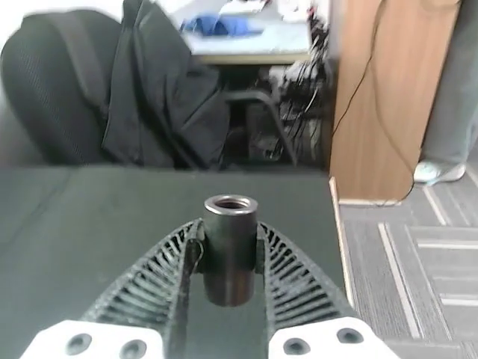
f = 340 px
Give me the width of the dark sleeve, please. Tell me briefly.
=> It measures about 2 cm.
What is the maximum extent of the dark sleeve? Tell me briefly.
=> It comes to about 4 cm.
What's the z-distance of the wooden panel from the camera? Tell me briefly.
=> I'd say 98 cm.
